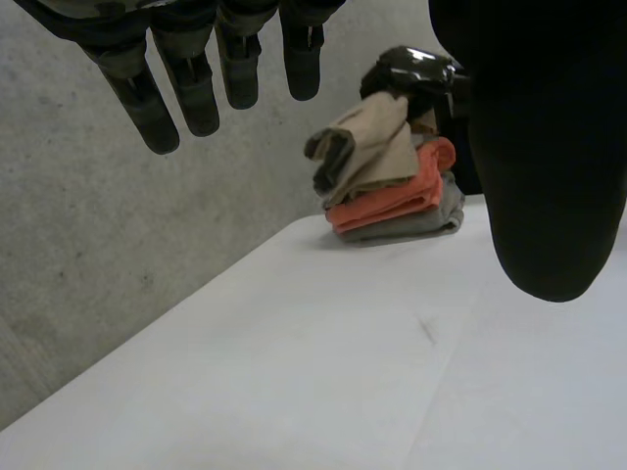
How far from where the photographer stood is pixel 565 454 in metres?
0.249

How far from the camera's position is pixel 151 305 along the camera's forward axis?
70.3cm

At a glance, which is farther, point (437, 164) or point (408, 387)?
point (437, 164)

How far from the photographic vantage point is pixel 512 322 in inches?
15.02

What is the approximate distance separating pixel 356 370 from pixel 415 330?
0.082 meters

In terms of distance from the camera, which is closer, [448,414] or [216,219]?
[448,414]

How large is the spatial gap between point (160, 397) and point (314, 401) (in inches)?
8.32

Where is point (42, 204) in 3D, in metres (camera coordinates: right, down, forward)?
(-0.411, -0.052, 0.577)

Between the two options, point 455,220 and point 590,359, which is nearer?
point 590,359

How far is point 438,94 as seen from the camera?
0.585 meters

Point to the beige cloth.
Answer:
(371, 147)

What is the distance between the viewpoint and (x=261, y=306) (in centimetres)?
60.1

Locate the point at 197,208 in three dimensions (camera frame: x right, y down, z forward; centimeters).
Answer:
(-24.0, -6.2, 78.8)

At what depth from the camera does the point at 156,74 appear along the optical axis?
28.66 inches

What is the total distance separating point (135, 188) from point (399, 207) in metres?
0.466

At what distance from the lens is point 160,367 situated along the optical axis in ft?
1.734

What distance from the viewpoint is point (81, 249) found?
61.6 centimetres

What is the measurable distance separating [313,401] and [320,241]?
0.446 metres
